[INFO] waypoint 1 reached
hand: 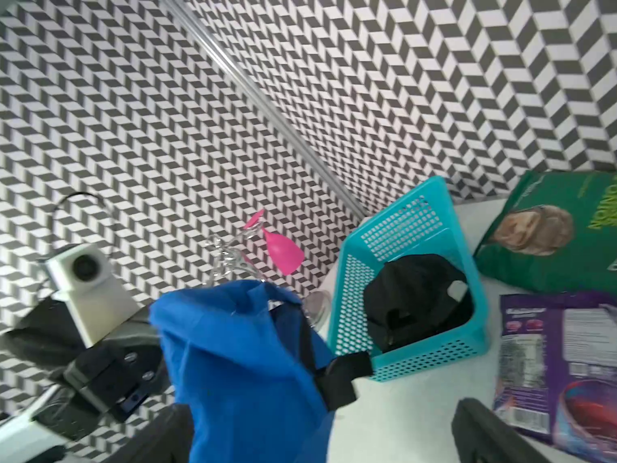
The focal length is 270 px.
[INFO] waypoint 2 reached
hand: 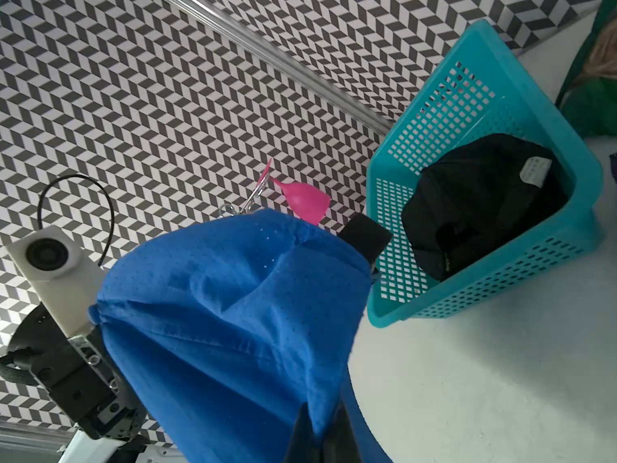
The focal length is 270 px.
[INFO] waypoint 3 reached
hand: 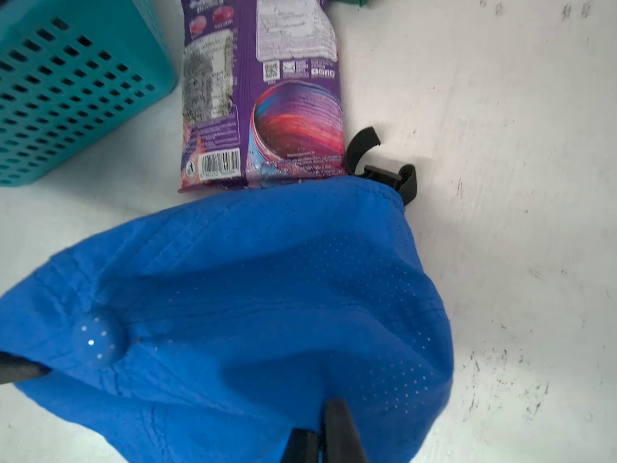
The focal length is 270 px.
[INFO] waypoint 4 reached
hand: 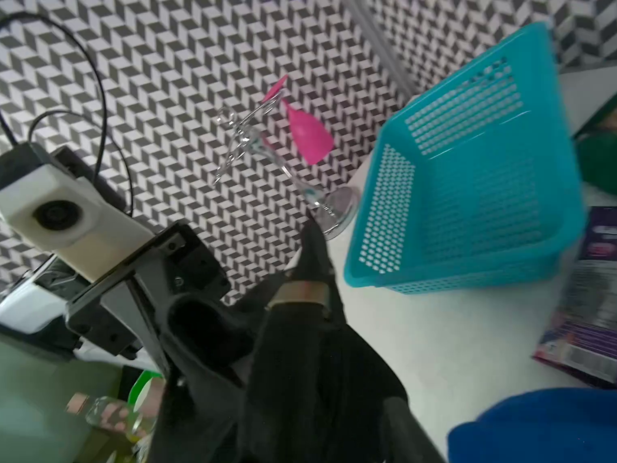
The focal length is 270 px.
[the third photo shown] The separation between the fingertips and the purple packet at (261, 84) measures 19 centimetres.
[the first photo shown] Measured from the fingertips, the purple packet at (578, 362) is 33 centimetres away.
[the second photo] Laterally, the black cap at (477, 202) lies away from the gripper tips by 21 centimetres right.
